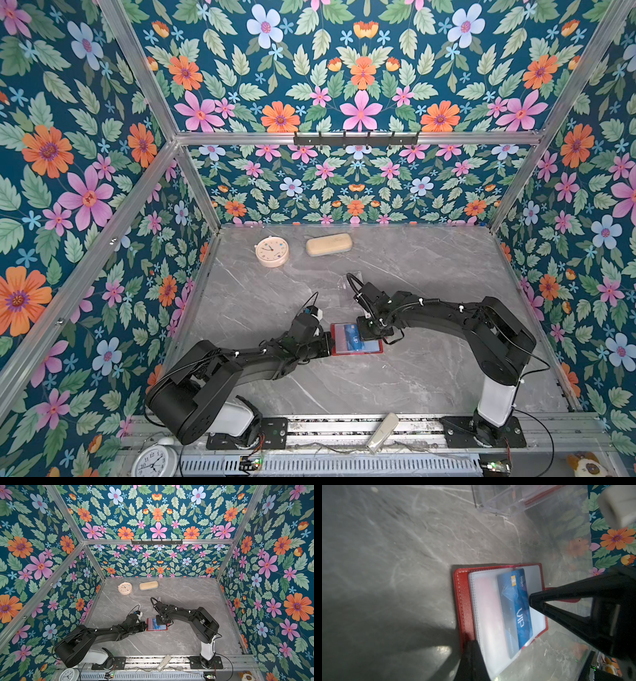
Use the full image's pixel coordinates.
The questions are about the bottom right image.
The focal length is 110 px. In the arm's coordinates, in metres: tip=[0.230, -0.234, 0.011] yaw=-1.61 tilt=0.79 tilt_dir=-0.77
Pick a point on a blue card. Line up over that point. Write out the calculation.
Blue card: at (520, 607)
Where the gripper would land: (467, 644)
Offset right in the image ~ 0.069 m
Offset up in the image ~ 0.027 m
Image right, in the arm's axes = (cos(yaw), sin(yaw)) = (cos(-1.61), sin(-1.61)) = (-0.039, -0.999)
Image up, in the arm's axes = (-sin(yaw), cos(yaw)) = (0.999, -0.039)
Move = offset right * image right + offset up * image up = 0.069 * (-0.039, -0.999) + 0.027 * (0.999, -0.039) = (0.024, -0.070) m
Goal = tip + move = (0.230, -0.234) + (0.024, -0.070) = (0.254, -0.304) m
Length of the move = sqrt(0.024**2 + (-0.070)**2) = 0.074 m
Lined up to begin with (within 0.02 m)? 0.074 >= 0.02, so no
